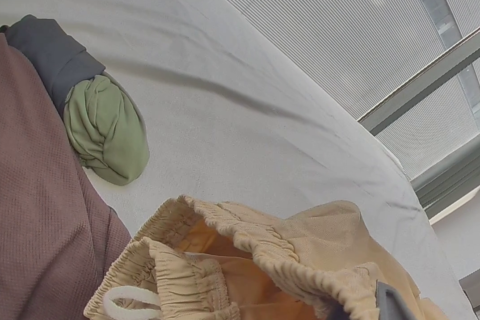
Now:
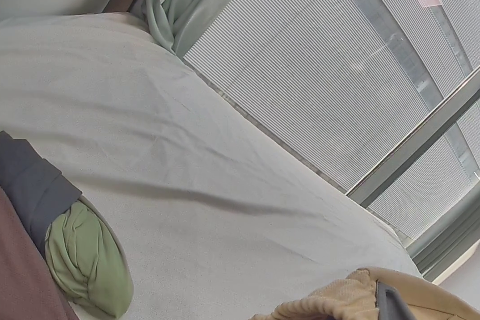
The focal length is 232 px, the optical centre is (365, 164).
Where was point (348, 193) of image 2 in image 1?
[359, 120]
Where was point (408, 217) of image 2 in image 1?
[414, 151]
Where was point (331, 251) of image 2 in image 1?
[340, 162]
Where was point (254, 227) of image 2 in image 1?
[269, 125]
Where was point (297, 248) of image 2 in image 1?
[309, 152]
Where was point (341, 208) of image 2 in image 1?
[352, 130]
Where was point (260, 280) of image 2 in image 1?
[272, 170]
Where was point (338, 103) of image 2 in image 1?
[357, 25]
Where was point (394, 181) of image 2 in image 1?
[406, 112]
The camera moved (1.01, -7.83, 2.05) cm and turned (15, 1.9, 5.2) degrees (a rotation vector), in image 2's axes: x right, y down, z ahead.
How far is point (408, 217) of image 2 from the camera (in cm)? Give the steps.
Same point in image 1: (414, 151)
Lens distortion: small
With the camera's turn undone = (414, 151) rotated by (-15, -1.9, -5.2) degrees = (408, 208)
Disparity in y = 208 - 217 = -9 px, too small to triangulate
Depth by eye ≈ 177.7 cm
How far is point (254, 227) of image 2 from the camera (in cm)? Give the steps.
Same point in image 1: (269, 125)
Lens distortion: too large to triangulate
Depth by eye ≈ 49.0 cm
